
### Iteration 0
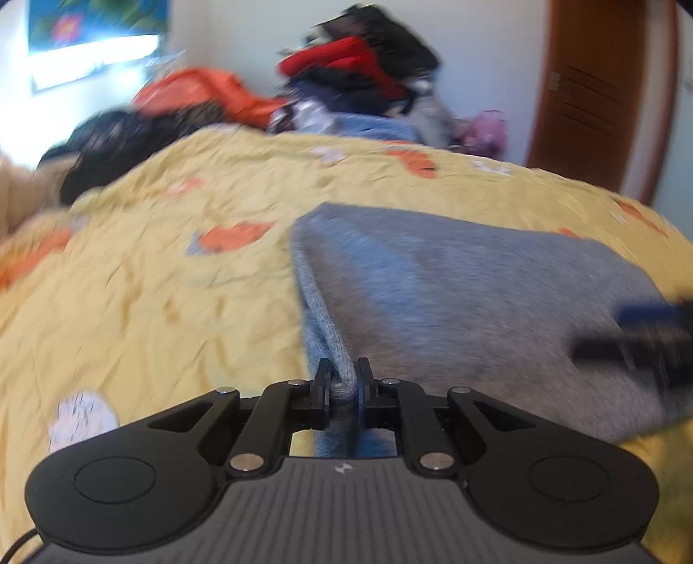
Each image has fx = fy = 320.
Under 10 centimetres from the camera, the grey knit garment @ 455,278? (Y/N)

N

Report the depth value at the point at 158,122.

About 64.0 centimetres

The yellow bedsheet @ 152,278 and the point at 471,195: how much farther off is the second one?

About 20.4 centimetres


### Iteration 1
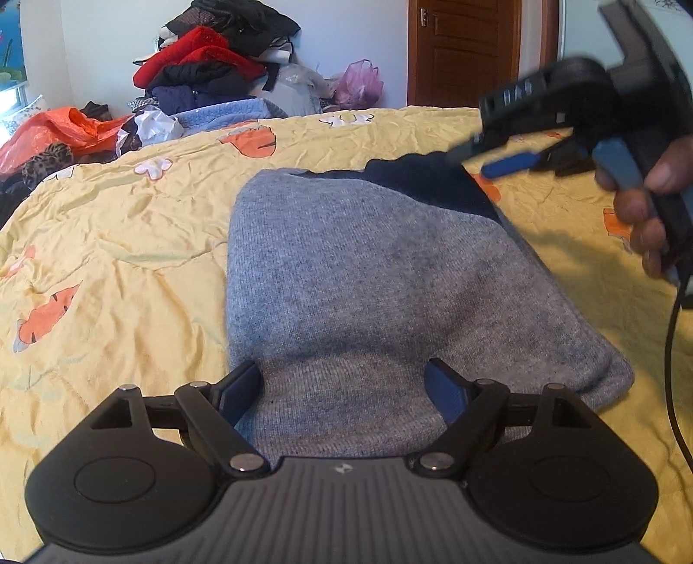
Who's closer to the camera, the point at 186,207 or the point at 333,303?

The point at 333,303

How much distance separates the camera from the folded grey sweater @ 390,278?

About 16.7 centimetres

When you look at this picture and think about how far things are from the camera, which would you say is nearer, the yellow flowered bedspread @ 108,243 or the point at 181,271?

The point at 181,271

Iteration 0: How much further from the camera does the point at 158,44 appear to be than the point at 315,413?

About 147.6 centimetres

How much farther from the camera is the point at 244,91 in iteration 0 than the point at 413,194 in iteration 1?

61.5 centimetres


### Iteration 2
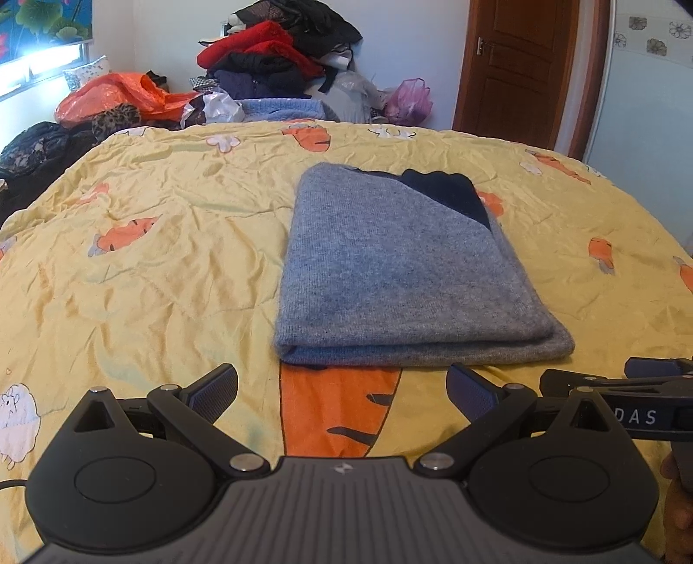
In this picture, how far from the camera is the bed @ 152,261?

About 26.0 centimetres

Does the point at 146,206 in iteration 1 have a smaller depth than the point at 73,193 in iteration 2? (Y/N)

Y

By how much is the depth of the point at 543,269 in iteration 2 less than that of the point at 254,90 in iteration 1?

118.3 centimetres

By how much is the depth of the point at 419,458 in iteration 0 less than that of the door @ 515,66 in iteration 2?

166.5 centimetres

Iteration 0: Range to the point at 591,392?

About 17.0 centimetres

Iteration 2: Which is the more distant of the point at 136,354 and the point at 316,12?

The point at 316,12

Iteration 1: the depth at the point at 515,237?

About 20.1 centimetres

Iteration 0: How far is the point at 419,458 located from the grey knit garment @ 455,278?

About 20.1 centimetres

